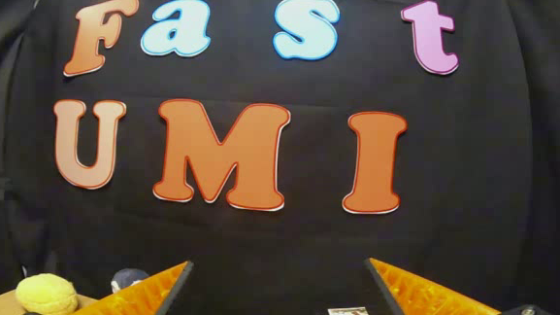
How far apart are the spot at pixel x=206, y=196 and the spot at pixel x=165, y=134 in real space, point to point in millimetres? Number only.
234
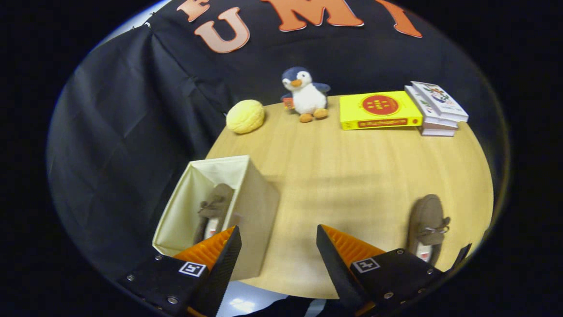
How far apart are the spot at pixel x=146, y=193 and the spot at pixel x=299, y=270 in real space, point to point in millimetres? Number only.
872
